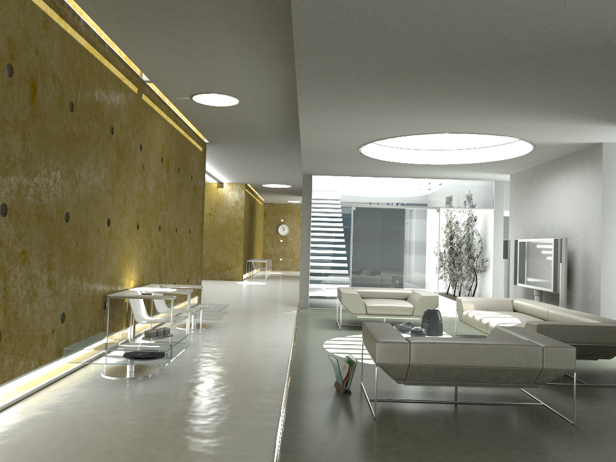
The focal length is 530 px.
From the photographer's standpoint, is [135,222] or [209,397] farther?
[135,222]

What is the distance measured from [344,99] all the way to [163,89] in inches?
122

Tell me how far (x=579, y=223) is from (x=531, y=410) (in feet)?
13.2

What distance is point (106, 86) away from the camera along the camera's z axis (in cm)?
561

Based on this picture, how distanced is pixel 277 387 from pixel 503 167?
6.25 meters

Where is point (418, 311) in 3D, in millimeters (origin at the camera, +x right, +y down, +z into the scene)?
(1668, 1216, 8019)

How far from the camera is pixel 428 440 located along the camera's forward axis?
353cm

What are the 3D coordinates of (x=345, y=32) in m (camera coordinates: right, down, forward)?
(0.25, -1.33, 3.58)

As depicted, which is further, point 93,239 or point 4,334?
point 93,239

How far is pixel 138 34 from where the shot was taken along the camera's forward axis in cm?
528

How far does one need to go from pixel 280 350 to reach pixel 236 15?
3.73 meters

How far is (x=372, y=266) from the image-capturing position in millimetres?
10758

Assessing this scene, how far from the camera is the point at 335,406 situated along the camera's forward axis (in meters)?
4.19

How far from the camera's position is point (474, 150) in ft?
28.6

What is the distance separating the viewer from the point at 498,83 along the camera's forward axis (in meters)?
4.58

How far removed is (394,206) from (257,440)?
7.85 metres

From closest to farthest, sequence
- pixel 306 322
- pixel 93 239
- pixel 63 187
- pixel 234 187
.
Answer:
pixel 63 187, pixel 93 239, pixel 306 322, pixel 234 187

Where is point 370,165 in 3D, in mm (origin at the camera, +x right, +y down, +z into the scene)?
(1090, -1153, 9335)

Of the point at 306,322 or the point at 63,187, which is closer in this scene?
the point at 63,187

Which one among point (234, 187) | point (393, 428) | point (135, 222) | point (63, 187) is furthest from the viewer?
point (234, 187)

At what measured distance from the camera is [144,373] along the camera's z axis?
5.02 meters

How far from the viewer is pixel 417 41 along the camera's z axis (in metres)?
3.71

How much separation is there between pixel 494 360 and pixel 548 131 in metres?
3.55
